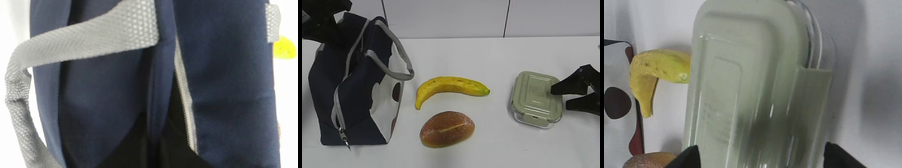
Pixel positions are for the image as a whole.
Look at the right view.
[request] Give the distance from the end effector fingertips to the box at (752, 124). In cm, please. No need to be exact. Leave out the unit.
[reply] 2
